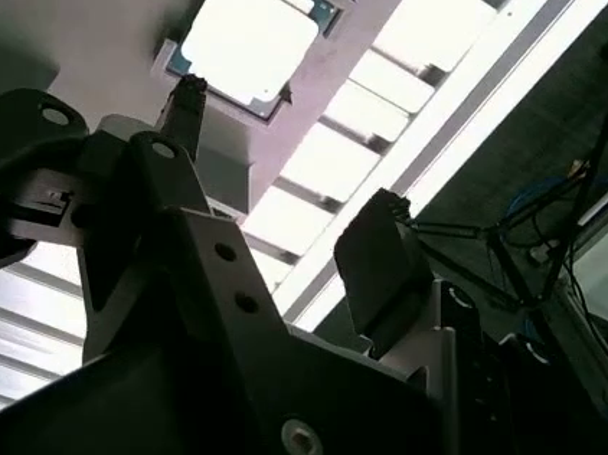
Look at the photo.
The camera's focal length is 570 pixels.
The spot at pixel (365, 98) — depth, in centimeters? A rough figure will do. 26 cm
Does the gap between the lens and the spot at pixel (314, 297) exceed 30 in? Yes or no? No
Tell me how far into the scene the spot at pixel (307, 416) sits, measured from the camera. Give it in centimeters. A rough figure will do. 7 cm
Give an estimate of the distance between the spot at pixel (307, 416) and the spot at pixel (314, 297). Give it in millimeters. 262 mm
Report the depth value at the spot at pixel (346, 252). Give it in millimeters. 150 mm
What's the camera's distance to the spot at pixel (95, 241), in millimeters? 103 mm
